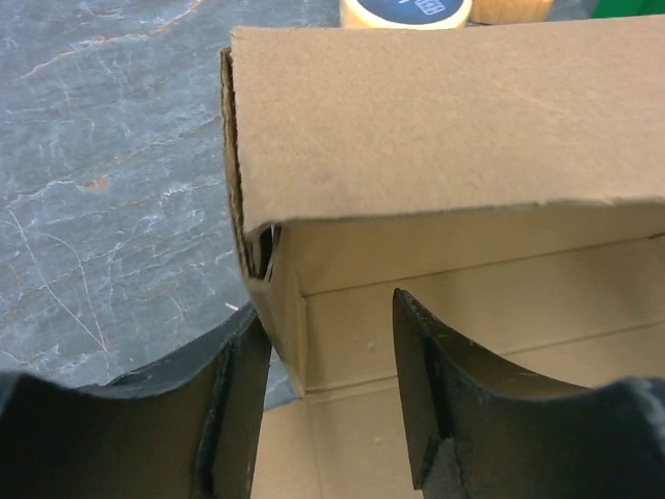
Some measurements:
Question: Would a rule saying the gripper must be to the right of the tape roll at (402, 18), in the camera's view, be satisfied?
Answer: No.

Question: Scanning this image left to right, as in English, would you reach the cardboard at (474, 171) after or before the centre?
Answer: After.

